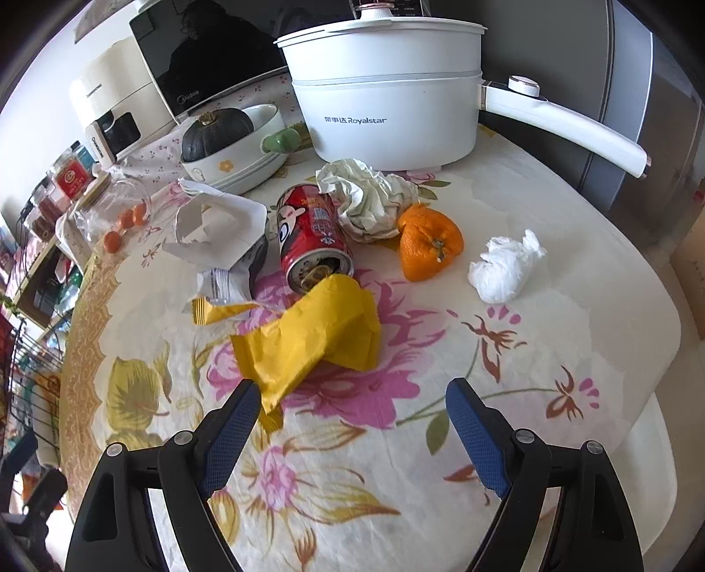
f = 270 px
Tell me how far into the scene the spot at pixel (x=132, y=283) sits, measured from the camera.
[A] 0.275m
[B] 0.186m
[A]
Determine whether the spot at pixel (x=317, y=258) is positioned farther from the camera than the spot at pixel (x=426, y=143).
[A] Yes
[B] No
[B]
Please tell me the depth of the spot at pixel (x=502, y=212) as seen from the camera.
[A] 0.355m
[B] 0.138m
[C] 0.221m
[C]
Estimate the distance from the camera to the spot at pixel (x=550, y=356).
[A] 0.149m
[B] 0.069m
[A]
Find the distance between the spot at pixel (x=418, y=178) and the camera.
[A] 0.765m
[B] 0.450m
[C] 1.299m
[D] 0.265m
[D]
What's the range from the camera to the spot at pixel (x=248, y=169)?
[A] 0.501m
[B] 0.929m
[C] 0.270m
[C]
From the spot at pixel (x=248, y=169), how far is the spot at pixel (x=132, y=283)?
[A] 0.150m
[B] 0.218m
[B]
